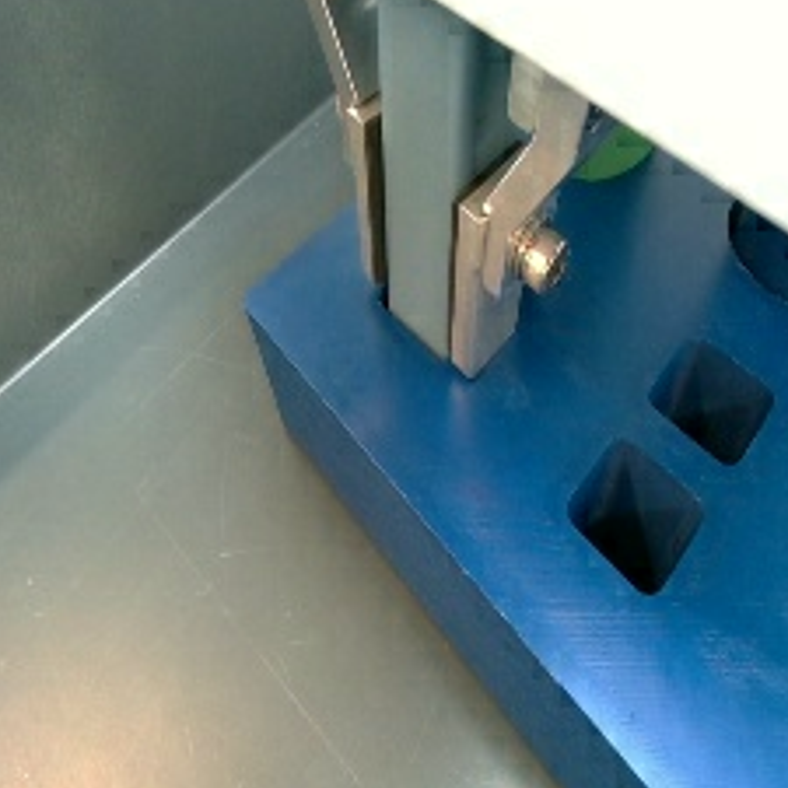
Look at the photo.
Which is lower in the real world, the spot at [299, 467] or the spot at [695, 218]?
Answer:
The spot at [299, 467] is lower.
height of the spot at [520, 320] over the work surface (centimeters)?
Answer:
It's 5.1 centimeters up.
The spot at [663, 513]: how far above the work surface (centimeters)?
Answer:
It's 4.1 centimeters up.
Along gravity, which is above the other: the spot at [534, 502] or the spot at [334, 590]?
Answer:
The spot at [534, 502] is higher.
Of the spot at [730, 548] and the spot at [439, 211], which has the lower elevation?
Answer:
It's the spot at [730, 548].
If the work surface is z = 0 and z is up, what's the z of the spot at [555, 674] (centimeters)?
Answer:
Its height is 4.9 centimeters.
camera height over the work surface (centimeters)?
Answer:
The camera is at 16.1 centimeters.
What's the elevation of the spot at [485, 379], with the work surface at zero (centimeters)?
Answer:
Its height is 5.0 centimeters.
